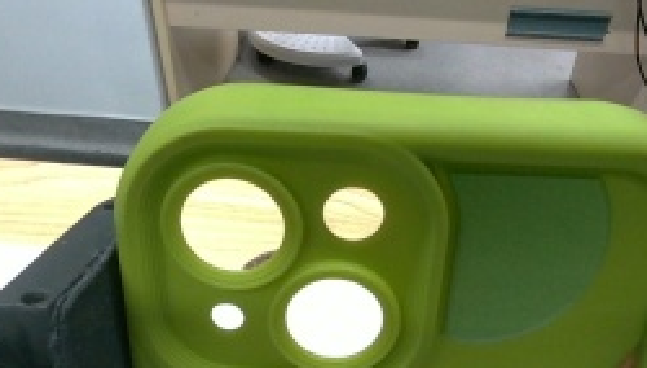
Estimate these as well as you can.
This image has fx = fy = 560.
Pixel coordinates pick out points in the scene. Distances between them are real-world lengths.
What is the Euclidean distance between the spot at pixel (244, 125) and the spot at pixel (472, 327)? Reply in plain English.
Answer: A straight line from the spot at pixel (244, 125) to the spot at pixel (472, 327) would be 4.3 centimeters long.
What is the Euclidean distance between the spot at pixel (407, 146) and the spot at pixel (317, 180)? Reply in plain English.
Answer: A straight line from the spot at pixel (407, 146) to the spot at pixel (317, 180) would be 1.3 centimeters long.
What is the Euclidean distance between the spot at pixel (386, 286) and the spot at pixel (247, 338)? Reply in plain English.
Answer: A straight line from the spot at pixel (386, 286) to the spot at pixel (247, 338) would be 2.1 centimeters long.
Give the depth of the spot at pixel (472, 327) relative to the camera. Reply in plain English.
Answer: The camera sees the spot at pixel (472, 327) at a depth of 7.9 centimeters.
